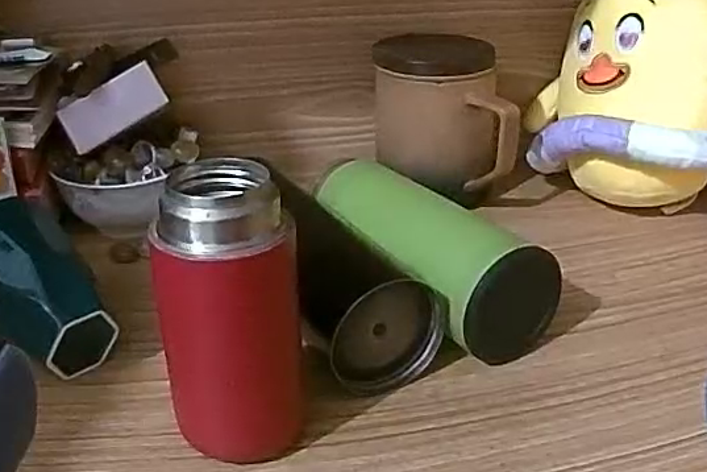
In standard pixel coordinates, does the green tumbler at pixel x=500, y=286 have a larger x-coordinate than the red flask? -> yes
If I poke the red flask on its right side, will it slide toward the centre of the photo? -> no
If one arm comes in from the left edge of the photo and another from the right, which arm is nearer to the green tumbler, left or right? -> right
